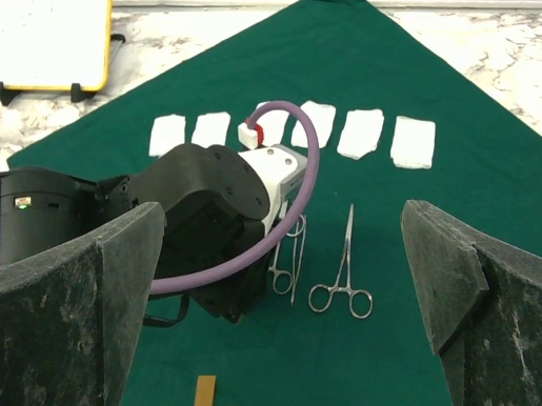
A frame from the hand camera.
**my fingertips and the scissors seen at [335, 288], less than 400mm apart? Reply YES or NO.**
YES.

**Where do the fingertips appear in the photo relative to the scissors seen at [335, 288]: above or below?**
Above.

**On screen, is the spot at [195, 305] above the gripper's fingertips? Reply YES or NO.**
NO.

